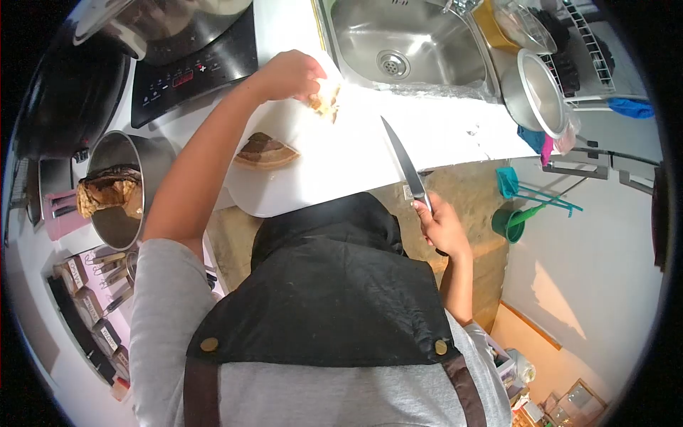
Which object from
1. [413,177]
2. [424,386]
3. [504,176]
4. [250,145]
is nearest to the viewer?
[424,386]

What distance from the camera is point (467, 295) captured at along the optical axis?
0.981 ft

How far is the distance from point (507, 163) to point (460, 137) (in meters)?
1.389

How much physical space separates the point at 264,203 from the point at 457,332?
1.133 ft

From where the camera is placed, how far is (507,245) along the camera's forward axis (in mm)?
1452

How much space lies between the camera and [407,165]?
334 mm

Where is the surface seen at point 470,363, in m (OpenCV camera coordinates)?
(0.135, 0.148, 0.149)

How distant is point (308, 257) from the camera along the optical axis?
0.781 feet

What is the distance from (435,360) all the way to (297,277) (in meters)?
0.158

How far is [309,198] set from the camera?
378 mm

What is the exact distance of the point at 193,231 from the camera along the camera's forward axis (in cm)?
21.1

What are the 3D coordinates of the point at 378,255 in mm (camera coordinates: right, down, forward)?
(52, 48, 258)

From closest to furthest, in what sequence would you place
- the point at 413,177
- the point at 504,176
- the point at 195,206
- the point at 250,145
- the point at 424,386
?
the point at 424,386 → the point at 195,206 → the point at 250,145 → the point at 413,177 → the point at 504,176

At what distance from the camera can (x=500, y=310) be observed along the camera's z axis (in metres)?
1.572

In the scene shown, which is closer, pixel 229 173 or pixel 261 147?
pixel 261 147

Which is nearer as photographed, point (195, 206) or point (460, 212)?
point (195, 206)

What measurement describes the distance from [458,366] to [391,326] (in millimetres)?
82

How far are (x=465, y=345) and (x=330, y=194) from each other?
31.1 centimetres

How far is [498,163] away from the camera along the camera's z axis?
1.281m

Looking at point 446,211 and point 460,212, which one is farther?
point 460,212

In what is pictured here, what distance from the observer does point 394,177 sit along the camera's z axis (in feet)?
1.257

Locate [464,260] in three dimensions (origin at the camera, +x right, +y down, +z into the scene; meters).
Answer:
(0.205, 0.072, 0.299)

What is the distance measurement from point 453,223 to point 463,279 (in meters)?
0.093
